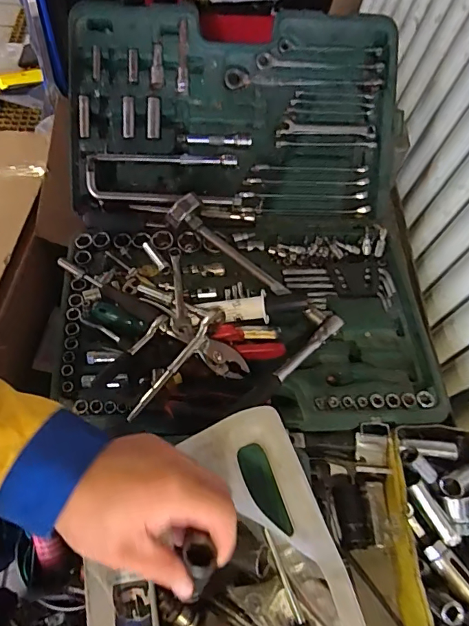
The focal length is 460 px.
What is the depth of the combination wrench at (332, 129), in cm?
78.4
